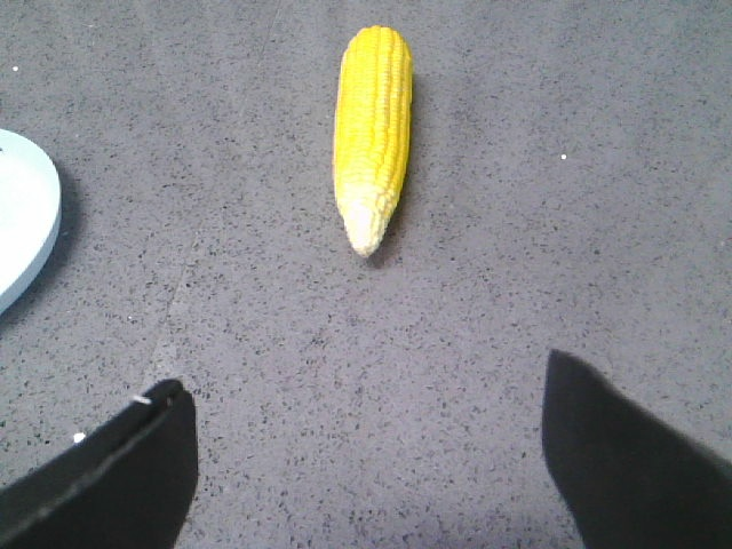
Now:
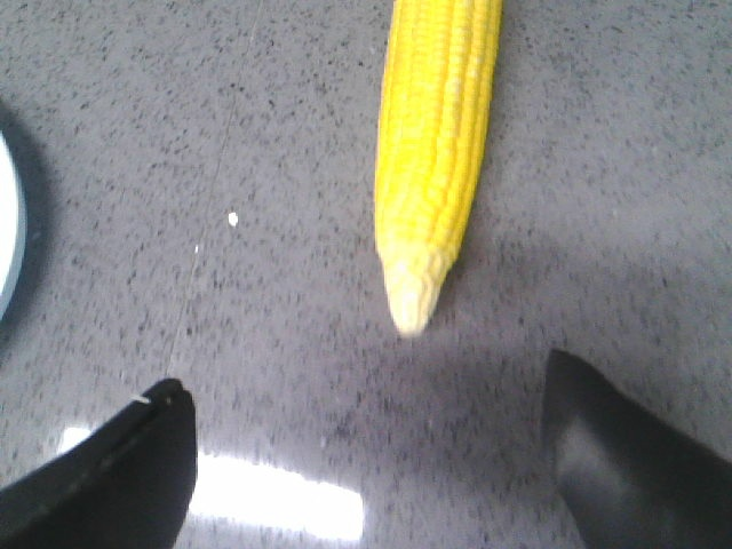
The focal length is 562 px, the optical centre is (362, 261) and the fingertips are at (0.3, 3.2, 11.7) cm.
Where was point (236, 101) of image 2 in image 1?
[229, 147]
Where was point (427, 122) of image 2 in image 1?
[366, 119]
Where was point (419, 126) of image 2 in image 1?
[360, 121]
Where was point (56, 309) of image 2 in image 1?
[77, 278]
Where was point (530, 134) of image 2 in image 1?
[443, 153]
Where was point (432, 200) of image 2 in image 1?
[374, 159]
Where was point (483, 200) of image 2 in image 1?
[415, 191]
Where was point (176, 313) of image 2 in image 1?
[178, 274]
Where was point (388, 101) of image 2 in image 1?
[339, 116]
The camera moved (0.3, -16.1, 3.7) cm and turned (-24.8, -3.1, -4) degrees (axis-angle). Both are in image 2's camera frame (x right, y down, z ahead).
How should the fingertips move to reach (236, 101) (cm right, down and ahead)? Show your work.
Match in image 1: (229, 147)
Lens distortion: small
With the camera's turn undone = (229, 147) rotated by (24.8, 3.1, 4) degrees = (256, -158)
Disparity in y = -158 - 101 = -259 px
Pixels from centre = -158 - 261 = -419 px
Depth = (focal length * move down - pixels from centre * move ahead) / disparity = (562 * (-16.1) - (-419) * 3.7) / (-259) = (-9048.2 - (-1550.3)) / (-259) = -7497.9 / (-259) = 28.9 cm
Right of the camera = (x - centre x) * depth / focal length = (236 - 362) * 28.9 / 562 = -6.5 cm
Down from the camera = (y - centre y) * depth / focal length = (101 - 261) * 28.9 / 562 = -8.2 cm
From the fingertips = (right, down, depth) - fingertips = (-6.5, -8.2, 28.9) - (0.3, 3.2, 11.7) = (-6.8, -11.4, 17.2) cm
If I closed now, would that point be between the fingertips? no
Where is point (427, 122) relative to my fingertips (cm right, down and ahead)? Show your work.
Match in image 1: (366, 119)
Lens distortion: small
With the camera's turn undone = (366, 119) rotated by (24.8, 3.1, 4) degrees = (424, -192)
Disparity in y = -192 - 122 = -314 px
Pixels from centre = -192 - 261 = -453 px
Depth = (focal length * move down - pixels from centre * move ahead) / disparity = (562 * (-16.1) - (-453) * 3.7) / (-314) = (-9048.2 - (-1676.1)) / (-314) = -7372.1 / (-314) = 23.5 cm
Right of the camera = (x - centre x) * depth / focal length = (427 - 362) * 23.5 / 562 = 2.7 cm
Down from the camera = (y - centre y) * depth / focal length = (122 - 261) * 23.5 / 562 = -5.8 cm
From the fingertips = (right, down, depth) - fingertips = (2.7, -5.8, 23.5) - (0.3, 3.2, 11.7) = (2.4, -9.0, 11.8) cm
If I closed now, would that point be between the fingertips? no
